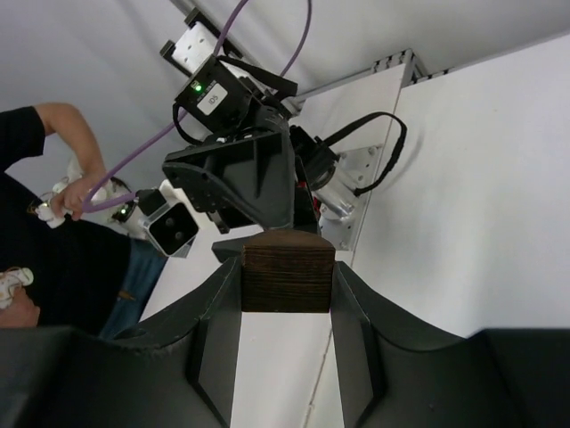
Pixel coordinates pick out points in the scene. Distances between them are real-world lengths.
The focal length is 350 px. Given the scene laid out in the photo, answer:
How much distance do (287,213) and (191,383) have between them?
15.1 centimetres

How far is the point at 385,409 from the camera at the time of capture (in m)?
0.065

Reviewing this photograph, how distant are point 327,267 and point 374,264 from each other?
1.305ft

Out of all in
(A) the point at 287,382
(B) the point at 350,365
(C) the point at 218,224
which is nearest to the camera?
(B) the point at 350,365

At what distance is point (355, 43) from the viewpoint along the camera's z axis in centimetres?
75.2

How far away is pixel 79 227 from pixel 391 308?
1.186 m

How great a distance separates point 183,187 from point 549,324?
1.204ft

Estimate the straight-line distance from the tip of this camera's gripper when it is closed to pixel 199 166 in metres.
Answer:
0.152

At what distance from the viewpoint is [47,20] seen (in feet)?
3.479

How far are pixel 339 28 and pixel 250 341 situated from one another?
2.131 feet

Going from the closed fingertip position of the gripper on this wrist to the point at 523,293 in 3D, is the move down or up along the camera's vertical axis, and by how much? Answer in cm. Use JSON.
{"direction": "down", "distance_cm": 5.8}

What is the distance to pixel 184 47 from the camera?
1.663 ft

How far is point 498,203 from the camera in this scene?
1.413 ft

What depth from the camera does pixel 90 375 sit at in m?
0.041

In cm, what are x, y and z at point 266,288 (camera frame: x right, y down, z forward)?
(-0.9, 2.6, 13.2)

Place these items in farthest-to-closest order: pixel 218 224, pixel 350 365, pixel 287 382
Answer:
pixel 287 382 → pixel 218 224 → pixel 350 365

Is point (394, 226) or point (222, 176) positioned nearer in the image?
point (222, 176)

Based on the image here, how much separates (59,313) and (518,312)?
1.103 meters

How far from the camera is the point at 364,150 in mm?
629

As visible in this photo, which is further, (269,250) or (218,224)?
(218,224)

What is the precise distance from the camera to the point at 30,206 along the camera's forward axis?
94.9 centimetres

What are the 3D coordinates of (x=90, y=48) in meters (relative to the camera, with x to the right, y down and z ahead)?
(-0.637, -0.538, 1.098)

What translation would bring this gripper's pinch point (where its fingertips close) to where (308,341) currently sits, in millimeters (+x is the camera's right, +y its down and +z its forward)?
(28, 161, 369)

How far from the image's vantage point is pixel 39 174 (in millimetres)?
1296

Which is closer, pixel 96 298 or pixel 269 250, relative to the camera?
pixel 269 250

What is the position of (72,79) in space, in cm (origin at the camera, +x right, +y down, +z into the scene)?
(-80.6, -51.0, 127.5)

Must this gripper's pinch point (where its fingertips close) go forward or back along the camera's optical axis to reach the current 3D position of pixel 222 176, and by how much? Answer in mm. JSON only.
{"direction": "forward", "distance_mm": 112}
